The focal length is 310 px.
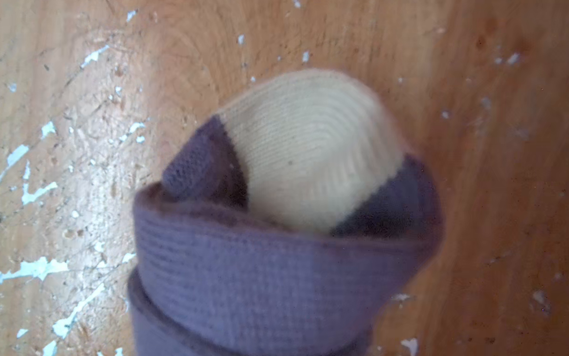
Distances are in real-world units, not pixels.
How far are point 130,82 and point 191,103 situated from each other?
2.4cm

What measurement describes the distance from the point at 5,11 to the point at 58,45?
0.080ft

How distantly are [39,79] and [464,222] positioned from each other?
6.15 inches

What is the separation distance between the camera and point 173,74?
107 mm

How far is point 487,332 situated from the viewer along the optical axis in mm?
119

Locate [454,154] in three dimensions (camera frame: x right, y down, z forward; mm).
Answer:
(52, -7, 116)

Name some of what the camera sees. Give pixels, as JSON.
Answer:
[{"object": "rolled purple sock", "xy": [260, 296]}]

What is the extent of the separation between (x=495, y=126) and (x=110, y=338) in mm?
150

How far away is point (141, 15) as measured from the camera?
0.105 m

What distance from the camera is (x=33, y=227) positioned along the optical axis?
103 millimetres

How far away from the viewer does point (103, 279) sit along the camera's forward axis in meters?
0.106

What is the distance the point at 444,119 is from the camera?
115 mm

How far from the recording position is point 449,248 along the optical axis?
117 mm

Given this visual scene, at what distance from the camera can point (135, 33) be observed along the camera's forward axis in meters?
0.105

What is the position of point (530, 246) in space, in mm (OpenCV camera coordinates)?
(76, 21, 119)
